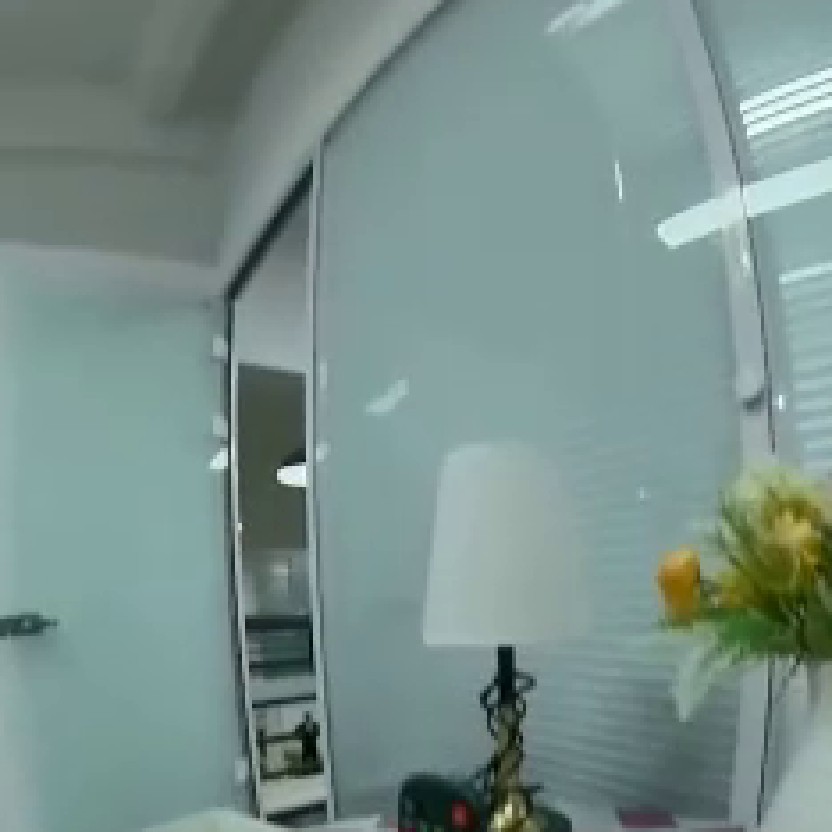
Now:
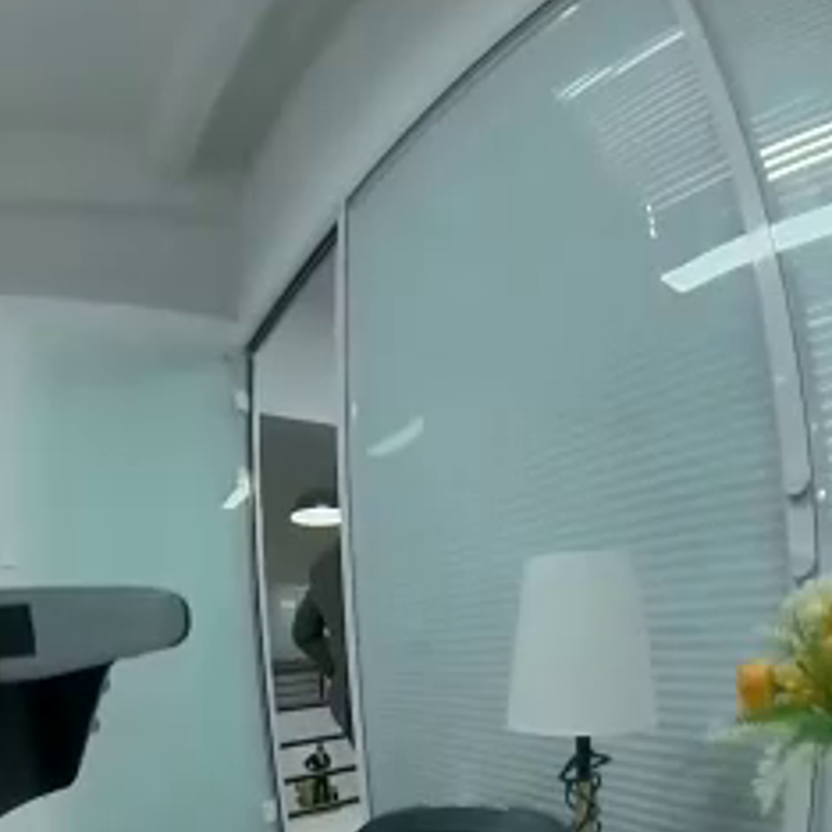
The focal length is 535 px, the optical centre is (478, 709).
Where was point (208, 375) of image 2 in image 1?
[187, 323]
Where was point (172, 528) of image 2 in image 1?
[147, 479]
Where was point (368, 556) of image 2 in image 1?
[336, 505]
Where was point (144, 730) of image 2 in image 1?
[115, 686]
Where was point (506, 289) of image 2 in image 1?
[470, 221]
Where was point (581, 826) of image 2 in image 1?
[502, 757]
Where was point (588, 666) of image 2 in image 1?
[514, 575]
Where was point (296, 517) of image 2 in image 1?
[282, 475]
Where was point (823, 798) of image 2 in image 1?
[781, 744]
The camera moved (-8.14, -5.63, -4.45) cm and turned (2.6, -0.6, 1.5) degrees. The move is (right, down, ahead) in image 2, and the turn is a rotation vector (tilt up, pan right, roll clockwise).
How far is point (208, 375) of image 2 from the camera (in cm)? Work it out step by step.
Same point in image 1: (187, 323)
Lens distortion: too large to triangulate
Depth ≈ 192.8 cm
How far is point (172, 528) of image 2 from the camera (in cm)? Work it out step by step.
Same point in image 1: (147, 479)
Lens distortion: too large to triangulate
Depth ≈ 190.9 cm
